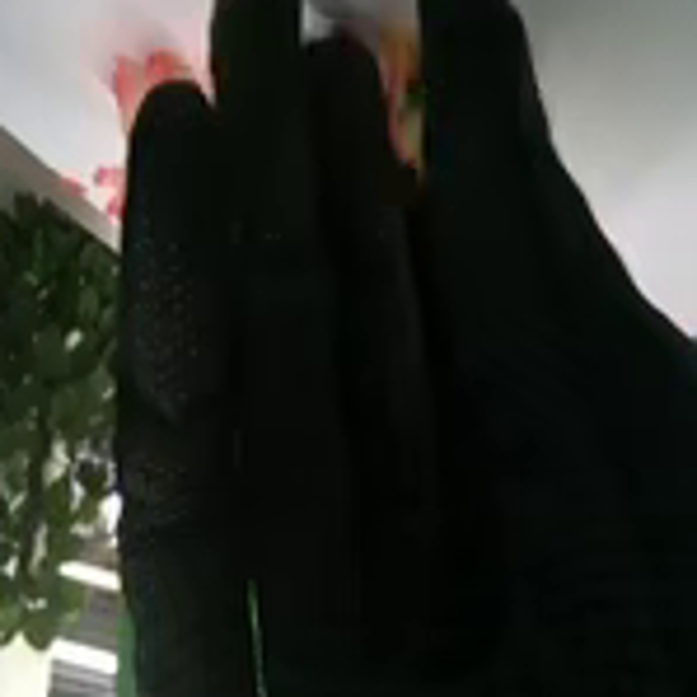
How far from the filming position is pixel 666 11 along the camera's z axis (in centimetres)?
10.1

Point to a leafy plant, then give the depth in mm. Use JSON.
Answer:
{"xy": [30, 418], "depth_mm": 2677}

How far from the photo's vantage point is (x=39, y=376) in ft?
8.816

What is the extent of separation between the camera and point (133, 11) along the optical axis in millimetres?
138

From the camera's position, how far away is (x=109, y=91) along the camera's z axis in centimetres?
17.7

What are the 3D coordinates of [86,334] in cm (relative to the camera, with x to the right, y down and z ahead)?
(-130.4, -3.6, 272.5)

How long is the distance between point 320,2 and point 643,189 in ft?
0.335

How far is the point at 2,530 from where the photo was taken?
2.697 meters

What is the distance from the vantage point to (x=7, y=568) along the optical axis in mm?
2691

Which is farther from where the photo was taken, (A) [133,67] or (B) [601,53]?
(A) [133,67]

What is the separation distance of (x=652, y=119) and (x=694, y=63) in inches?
0.70

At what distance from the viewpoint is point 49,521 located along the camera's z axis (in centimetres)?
276.2

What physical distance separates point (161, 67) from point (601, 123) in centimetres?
12.1

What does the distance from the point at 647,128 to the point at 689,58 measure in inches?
0.88

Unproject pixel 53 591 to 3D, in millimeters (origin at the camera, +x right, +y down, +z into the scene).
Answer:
(-1485, 694, 2729)

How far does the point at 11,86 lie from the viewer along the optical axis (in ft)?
0.628
